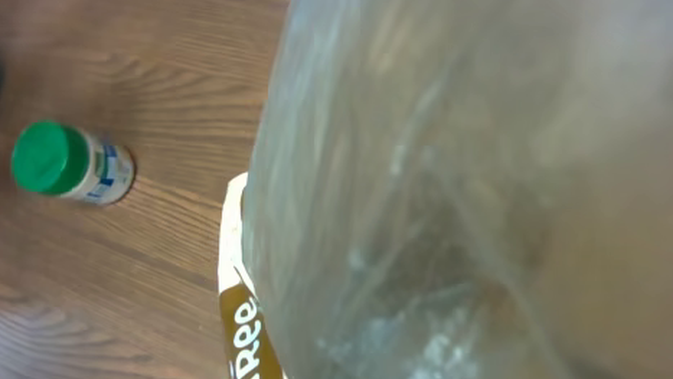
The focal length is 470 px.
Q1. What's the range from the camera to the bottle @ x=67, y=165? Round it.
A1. ~41 cm

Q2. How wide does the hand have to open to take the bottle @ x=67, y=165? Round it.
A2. ~6 cm

